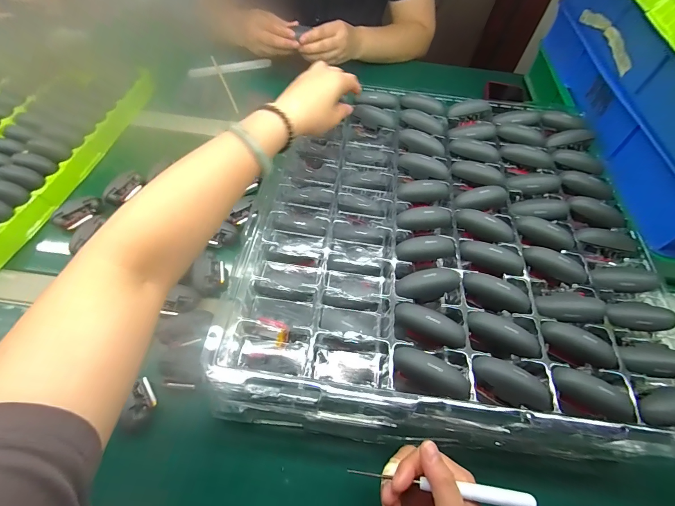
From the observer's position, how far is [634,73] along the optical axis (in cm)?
43.1

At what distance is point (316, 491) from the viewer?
0.348 metres

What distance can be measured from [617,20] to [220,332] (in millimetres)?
687

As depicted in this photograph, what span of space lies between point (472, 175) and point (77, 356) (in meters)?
0.427

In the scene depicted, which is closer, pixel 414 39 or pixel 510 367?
pixel 510 367

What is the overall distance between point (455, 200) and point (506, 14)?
55.84 inches

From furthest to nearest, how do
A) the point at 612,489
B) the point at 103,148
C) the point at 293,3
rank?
the point at 293,3
the point at 103,148
the point at 612,489

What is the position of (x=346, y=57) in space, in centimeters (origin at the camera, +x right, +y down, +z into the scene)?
(1.7, -38.7, 64.0)

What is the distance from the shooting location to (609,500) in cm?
33.6

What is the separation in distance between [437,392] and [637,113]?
0.456 meters

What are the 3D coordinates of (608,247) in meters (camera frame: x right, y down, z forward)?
(0.313, -0.006, 0.373)

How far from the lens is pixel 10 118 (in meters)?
0.539

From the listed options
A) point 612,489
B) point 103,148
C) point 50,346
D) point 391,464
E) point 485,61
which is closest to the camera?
point 50,346

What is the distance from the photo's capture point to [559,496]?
1.089 ft

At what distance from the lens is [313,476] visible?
356mm

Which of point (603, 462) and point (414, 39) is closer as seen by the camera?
point (603, 462)

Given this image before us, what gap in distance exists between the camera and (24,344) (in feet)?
0.606

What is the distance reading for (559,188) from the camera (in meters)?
0.408

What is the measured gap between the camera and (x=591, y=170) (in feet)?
1.431

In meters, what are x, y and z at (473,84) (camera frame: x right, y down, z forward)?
(0.310, -0.384, 0.734)

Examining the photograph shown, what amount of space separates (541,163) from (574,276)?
18.0 centimetres

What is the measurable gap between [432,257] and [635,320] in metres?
0.202

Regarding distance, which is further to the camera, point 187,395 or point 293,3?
point 293,3
